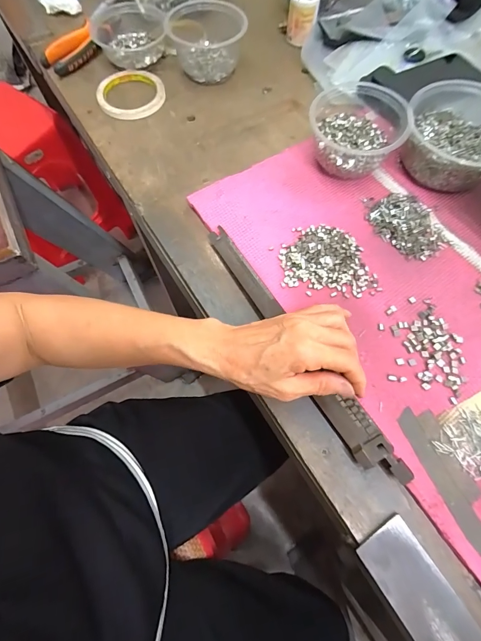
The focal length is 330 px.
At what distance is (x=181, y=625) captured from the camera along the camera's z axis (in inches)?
16.83

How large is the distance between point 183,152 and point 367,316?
13.20 inches

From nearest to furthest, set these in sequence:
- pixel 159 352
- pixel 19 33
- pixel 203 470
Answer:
1. pixel 159 352
2. pixel 203 470
3. pixel 19 33

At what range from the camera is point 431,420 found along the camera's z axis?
0.315m

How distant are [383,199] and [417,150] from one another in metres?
0.064

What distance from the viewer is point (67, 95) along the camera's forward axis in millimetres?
495

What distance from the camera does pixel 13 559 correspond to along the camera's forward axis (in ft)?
0.699

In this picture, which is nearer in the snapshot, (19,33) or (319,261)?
(319,261)

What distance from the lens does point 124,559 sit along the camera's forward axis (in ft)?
1.089

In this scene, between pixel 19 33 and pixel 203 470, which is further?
pixel 19 33

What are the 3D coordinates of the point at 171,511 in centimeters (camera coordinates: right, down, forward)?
(-9.2, 25.3, 43.9)

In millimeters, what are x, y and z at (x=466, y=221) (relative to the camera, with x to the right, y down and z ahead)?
(275, -122, 401)

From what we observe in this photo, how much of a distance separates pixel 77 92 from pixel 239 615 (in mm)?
789

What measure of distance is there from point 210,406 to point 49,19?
71.2 centimetres

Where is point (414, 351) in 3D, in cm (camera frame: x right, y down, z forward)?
(17.7, 3.1, 33.8)

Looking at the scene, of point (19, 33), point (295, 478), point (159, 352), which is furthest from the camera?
point (295, 478)

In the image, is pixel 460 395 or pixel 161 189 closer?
pixel 460 395

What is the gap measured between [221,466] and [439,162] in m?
0.475

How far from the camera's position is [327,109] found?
412 mm

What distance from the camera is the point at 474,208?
1.339 feet

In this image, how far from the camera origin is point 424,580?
27.2cm

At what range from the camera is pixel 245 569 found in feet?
1.657

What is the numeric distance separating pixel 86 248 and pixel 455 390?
0.900 m
